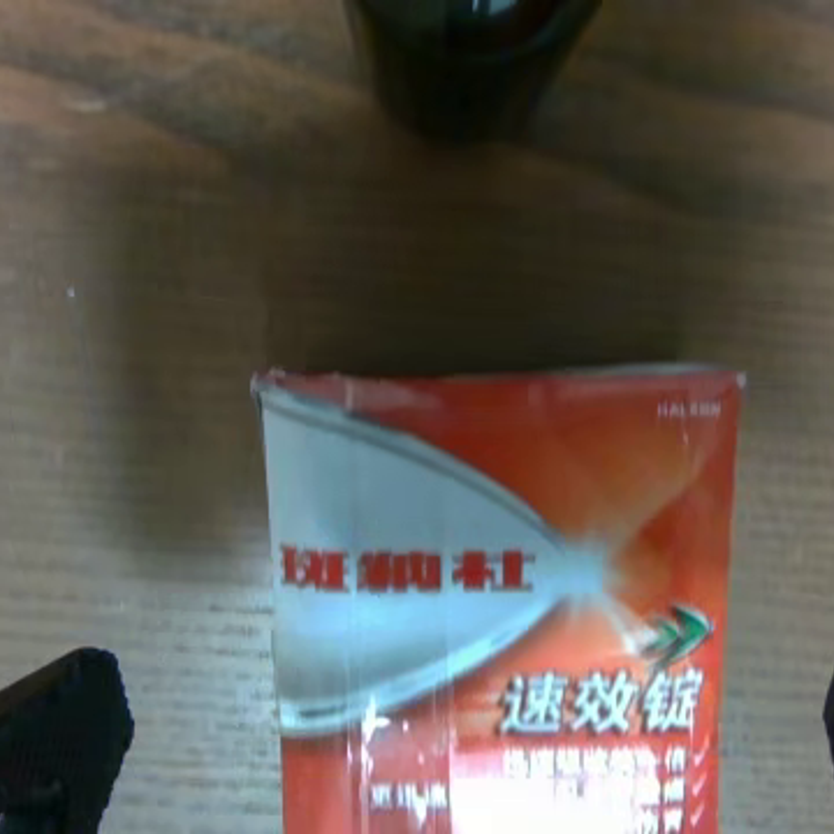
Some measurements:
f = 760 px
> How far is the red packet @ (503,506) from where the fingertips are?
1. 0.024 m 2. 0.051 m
1. 0.024 m
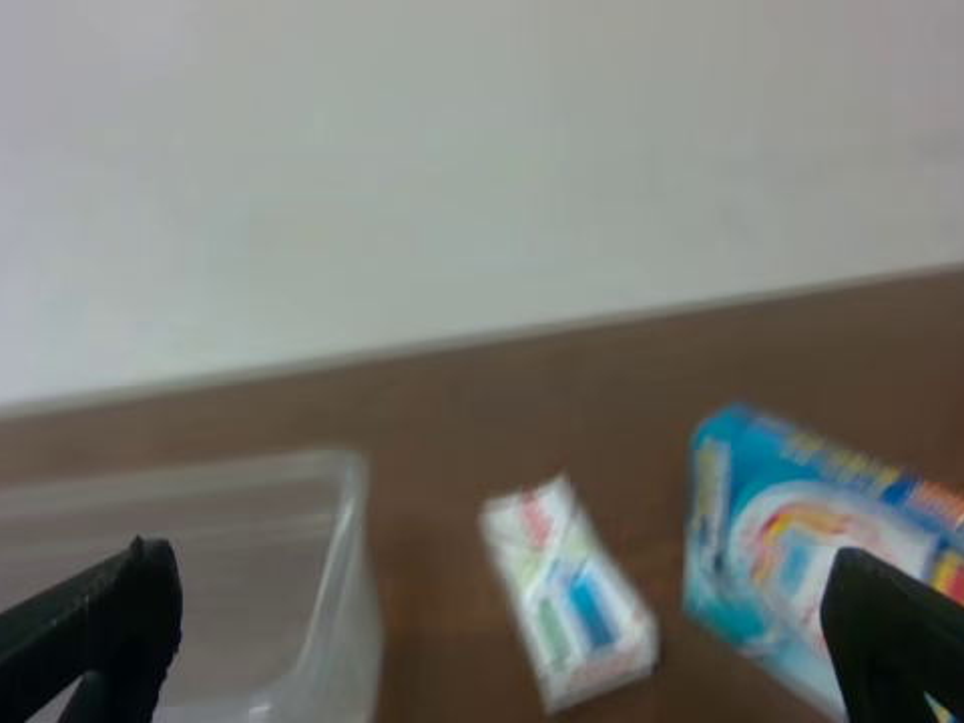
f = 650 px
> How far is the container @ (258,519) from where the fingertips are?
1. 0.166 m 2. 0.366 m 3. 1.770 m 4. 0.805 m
2. 0.366 m
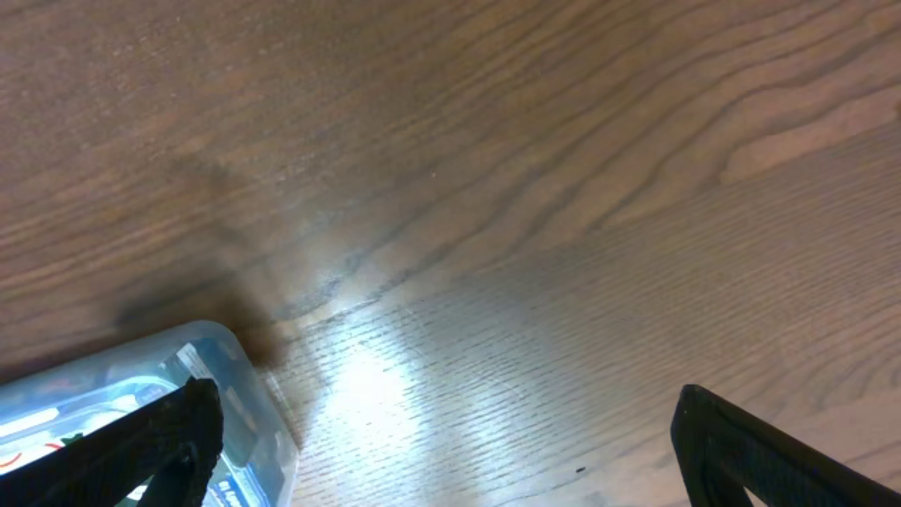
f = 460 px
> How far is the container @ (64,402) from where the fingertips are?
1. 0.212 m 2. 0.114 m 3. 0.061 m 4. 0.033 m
1. 0.212 m
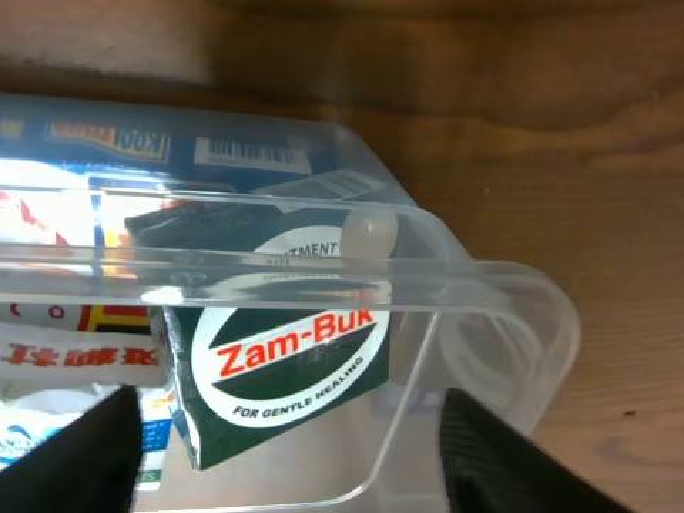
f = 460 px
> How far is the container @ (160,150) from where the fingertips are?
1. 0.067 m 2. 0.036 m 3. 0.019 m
1. 0.067 m
